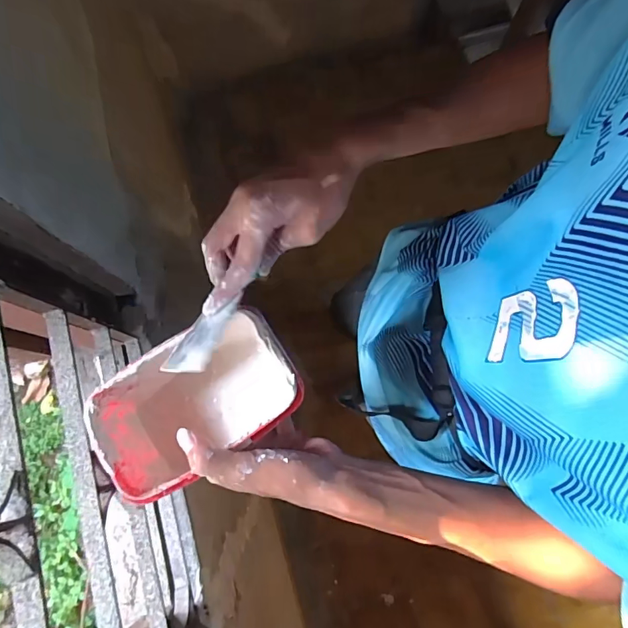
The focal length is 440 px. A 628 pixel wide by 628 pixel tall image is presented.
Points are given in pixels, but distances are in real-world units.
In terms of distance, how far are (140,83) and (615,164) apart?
5.214 feet

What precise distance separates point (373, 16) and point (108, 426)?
6.069 ft

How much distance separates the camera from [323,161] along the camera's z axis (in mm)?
333

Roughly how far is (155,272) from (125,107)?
992mm

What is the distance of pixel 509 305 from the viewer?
1.137ft

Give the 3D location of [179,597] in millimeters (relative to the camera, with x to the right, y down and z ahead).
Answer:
(-170, 358, 558)

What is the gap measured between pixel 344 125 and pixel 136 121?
0.834 meters

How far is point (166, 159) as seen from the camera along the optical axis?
1692mm

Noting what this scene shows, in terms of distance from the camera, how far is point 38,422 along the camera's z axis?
5.086 feet

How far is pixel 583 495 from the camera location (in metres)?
0.286

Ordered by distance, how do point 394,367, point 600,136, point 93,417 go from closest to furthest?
point 600,136
point 93,417
point 394,367

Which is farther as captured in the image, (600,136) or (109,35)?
(109,35)

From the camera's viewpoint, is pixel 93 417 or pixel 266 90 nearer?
pixel 93 417

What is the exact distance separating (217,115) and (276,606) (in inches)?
65.01

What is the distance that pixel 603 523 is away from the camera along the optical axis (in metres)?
0.266

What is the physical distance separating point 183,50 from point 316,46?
57.4cm

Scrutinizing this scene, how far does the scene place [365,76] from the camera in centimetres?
175.0

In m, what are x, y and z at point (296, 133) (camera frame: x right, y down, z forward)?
(-0.075, -0.752, 1.846)

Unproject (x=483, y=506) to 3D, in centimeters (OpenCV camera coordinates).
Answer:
(13.1, 14.9, 34.4)

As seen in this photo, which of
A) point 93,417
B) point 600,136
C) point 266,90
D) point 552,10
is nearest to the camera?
point 600,136

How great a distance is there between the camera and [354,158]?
1.129 feet

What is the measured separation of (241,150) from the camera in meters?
1.822

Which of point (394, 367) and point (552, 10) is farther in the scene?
point (552, 10)
